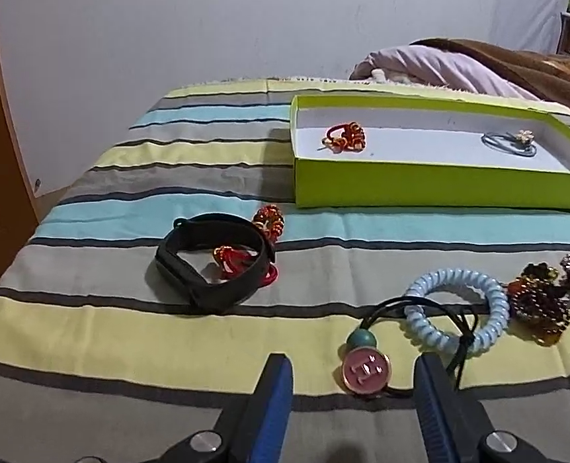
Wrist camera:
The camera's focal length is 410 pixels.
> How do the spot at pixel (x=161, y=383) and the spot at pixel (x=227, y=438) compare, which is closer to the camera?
The spot at pixel (x=227, y=438) is nearer.
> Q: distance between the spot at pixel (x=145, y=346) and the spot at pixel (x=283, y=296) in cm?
7.2 cm
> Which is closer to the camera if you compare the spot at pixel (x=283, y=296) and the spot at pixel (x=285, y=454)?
The spot at pixel (x=285, y=454) is closer to the camera.
